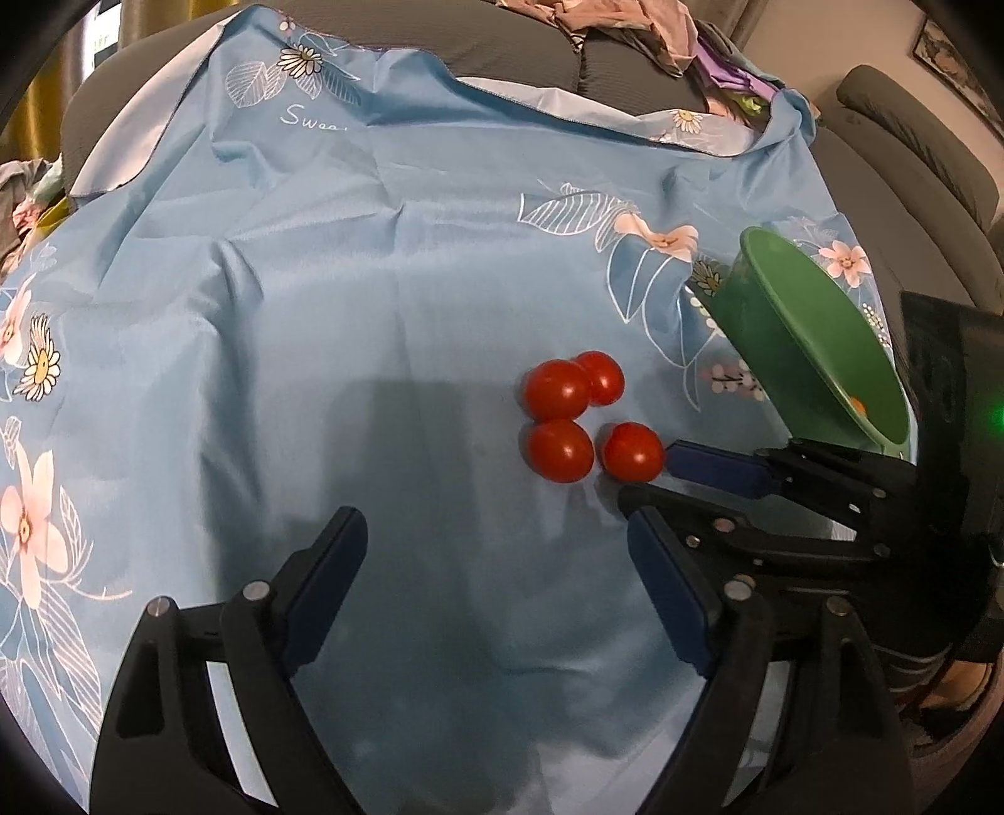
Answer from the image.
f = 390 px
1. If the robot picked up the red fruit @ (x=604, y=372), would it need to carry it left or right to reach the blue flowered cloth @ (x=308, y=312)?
left
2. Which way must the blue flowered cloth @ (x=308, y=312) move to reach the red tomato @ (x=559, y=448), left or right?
right
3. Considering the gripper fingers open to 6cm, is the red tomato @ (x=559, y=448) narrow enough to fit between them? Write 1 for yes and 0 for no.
1
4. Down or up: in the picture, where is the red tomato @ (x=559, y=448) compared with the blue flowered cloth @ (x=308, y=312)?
down
